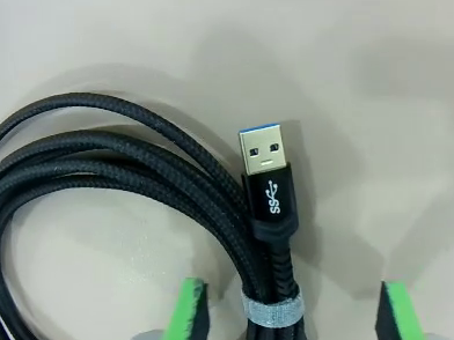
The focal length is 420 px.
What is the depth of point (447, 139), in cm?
13.0
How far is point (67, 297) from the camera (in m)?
0.158
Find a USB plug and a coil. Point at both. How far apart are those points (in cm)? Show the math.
USB plug: at (268, 167), depth ~ 11.9 cm
Coil: at (156, 155), depth ~ 11.8 cm
Offset in the image plane ~ 3.3 cm
Depth offset = 11.9 - 11.8 = 0.1 cm
Distance = sqrt(offset in the image plane**2 + depth offset**2) = sqrt(3.3**2 + 0.1**2) = 3.3 cm
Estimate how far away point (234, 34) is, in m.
0.117
